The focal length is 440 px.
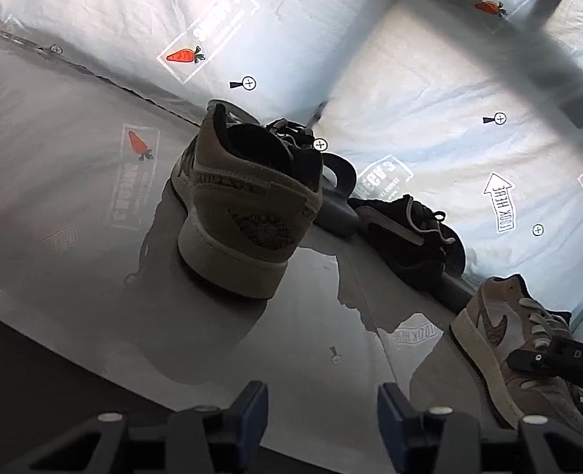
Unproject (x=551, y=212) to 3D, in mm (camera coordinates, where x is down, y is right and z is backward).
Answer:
(-69, 584, -869)

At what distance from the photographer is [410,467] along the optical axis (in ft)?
0.302

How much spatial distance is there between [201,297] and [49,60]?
2.255 feet

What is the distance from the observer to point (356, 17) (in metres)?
0.746

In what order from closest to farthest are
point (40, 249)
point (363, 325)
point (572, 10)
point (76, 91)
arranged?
point (40, 249) → point (363, 325) → point (76, 91) → point (572, 10)

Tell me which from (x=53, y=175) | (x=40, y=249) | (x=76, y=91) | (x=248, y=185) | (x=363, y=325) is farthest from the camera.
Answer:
(x=76, y=91)

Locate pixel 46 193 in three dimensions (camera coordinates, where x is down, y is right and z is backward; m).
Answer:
(-0.032, -0.160, -0.254)

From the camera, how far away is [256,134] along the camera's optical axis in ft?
0.939

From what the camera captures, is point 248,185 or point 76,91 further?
point 76,91

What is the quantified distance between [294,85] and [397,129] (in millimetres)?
218

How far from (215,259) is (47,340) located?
11.6 centimetres

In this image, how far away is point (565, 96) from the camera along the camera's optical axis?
0.789 meters

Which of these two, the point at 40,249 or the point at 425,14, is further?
the point at 425,14

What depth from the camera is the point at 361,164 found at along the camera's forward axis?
0.868 meters

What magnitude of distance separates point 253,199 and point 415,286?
0.360m

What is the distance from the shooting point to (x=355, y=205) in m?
0.678

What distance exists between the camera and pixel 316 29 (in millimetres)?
755

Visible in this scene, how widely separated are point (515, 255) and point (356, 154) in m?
0.436

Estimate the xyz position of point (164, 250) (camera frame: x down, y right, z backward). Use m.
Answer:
(0.008, -0.083, -0.278)

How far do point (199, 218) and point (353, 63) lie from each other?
62.4 cm

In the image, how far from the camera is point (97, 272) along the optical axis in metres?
0.215

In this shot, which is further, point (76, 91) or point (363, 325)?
point (76, 91)

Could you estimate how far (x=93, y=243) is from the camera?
0.238m
